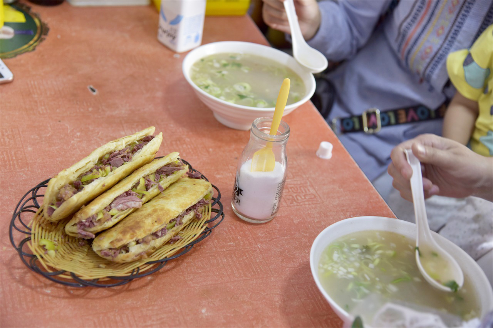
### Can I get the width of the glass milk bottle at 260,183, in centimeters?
About 5.5 centimetres, judging by the image.

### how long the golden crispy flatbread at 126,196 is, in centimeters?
Somewhere around 13.7 centimetres.

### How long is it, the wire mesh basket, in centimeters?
I'd put the wire mesh basket at 21.5 centimetres.

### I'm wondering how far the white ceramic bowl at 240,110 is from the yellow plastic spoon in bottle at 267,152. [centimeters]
13.0 centimetres or so.

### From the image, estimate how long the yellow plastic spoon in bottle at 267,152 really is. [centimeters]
I'd say 10.6 centimetres.

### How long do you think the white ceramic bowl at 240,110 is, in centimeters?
18.0 centimetres.

